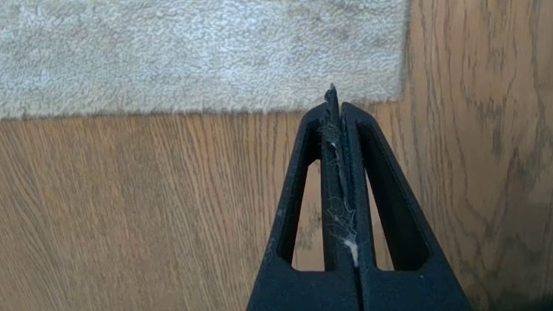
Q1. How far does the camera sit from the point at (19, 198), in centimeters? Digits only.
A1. 51.2

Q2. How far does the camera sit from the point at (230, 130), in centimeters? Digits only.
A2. 46.1

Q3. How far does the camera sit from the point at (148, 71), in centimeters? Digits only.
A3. 42.7

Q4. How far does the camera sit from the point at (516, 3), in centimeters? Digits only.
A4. 39.4

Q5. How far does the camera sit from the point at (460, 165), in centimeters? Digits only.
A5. 46.2

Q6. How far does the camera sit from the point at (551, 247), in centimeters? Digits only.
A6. 49.5

